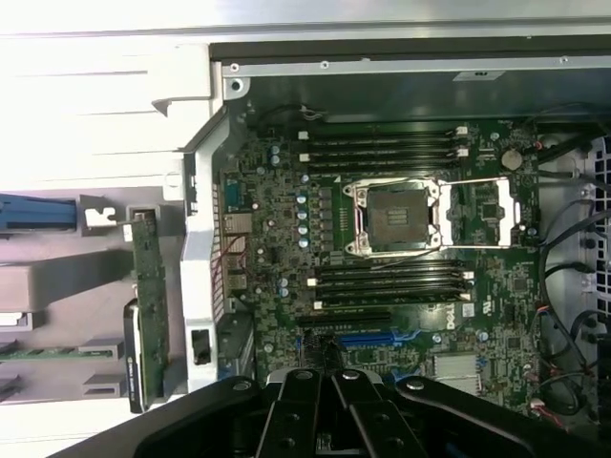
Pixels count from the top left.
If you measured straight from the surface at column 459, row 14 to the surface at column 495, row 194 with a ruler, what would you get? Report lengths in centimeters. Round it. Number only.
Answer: 19
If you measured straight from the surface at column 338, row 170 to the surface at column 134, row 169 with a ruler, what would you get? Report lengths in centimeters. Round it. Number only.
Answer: 20
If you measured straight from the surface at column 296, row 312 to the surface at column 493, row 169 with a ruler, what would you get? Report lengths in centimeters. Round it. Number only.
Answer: 24
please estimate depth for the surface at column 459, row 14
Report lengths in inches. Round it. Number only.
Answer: 15
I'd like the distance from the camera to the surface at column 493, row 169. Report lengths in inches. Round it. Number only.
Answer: 14
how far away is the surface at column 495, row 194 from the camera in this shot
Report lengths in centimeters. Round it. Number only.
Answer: 37
